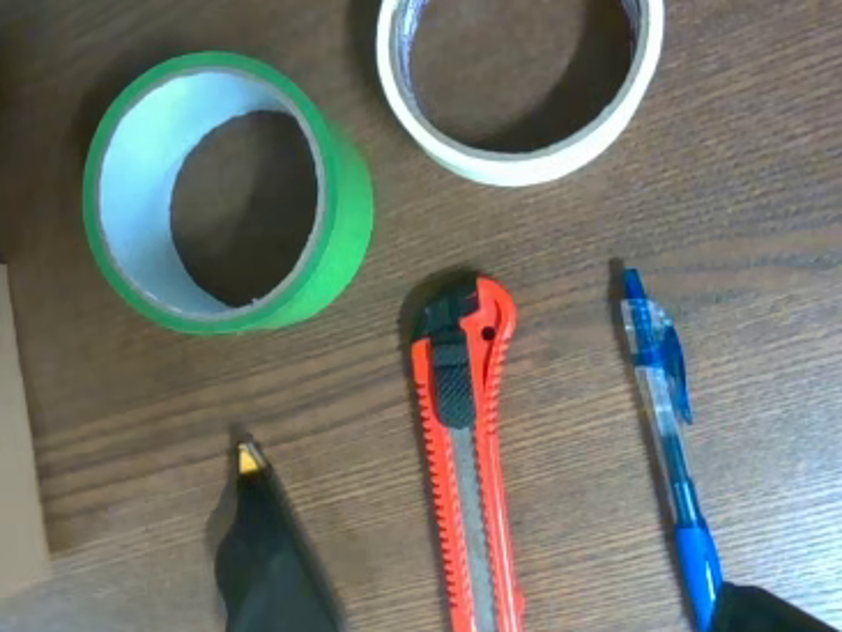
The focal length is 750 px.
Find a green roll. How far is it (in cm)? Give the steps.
Location: (215, 86)
Endpoints: (125, 298), (316, 108)
Size in pixels = √((316 − 125)² + (298 − 108)²) = 269 px
Actual size ≈ 8.7 cm
Depth = focal length × actual size / size in pixels = 750 × 8.7 / 269 = 24.3 cm
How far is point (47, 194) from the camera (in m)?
0.310
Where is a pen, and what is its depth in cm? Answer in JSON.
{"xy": [645, 318], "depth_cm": 25.1}
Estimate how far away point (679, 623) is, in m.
0.260
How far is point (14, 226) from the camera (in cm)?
31.4
